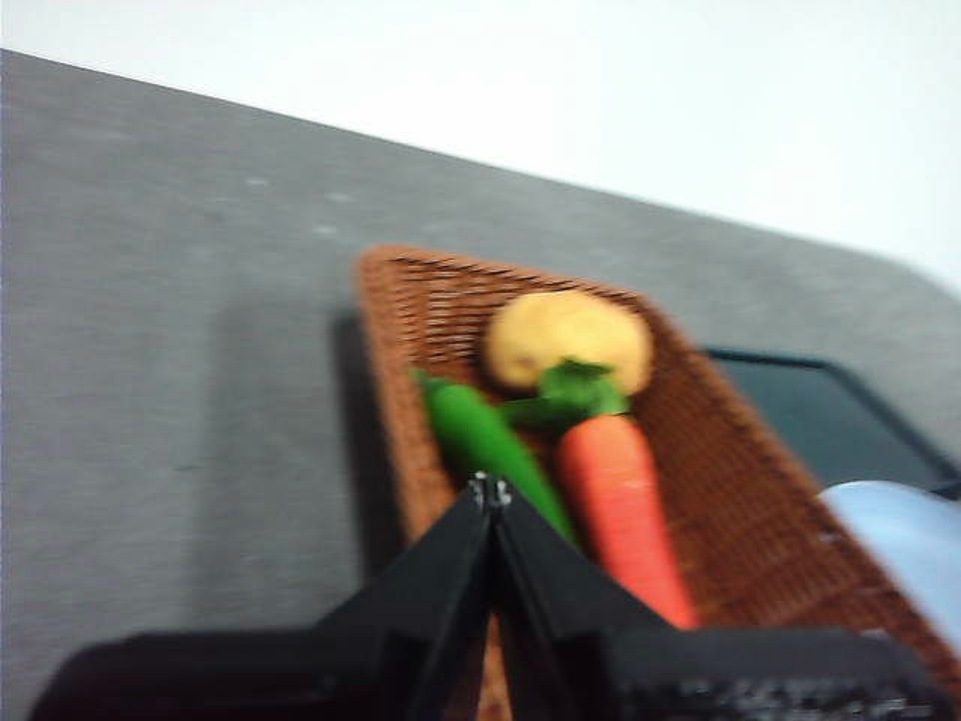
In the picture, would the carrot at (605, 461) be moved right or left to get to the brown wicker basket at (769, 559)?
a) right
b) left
a
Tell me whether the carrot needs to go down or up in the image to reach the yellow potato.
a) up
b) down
a
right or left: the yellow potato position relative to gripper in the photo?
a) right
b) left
a
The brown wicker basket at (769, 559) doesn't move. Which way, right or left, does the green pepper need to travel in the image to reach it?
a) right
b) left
a
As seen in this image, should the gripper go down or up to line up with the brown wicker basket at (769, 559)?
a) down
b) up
a
